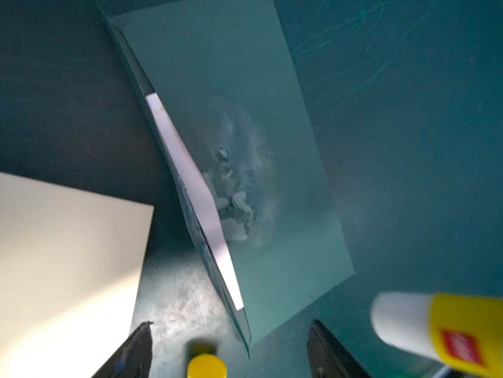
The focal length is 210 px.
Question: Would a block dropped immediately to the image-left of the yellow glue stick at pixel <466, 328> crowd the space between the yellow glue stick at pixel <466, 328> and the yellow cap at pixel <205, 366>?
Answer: Yes

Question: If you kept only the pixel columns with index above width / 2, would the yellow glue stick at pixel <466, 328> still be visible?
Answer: Yes

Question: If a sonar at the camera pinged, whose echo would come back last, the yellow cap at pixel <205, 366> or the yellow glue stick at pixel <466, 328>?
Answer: The yellow cap

